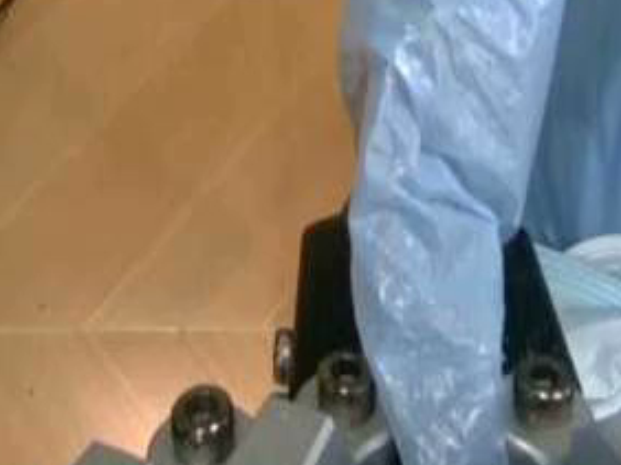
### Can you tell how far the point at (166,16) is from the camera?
around 35.7 inches

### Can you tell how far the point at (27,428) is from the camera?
around 30.0 inches

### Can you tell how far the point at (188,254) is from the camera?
around 32.4 inches

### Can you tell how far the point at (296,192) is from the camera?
around 33.6 inches

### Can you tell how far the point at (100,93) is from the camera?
around 34.4 inches

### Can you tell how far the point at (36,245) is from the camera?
around 32.1 inches

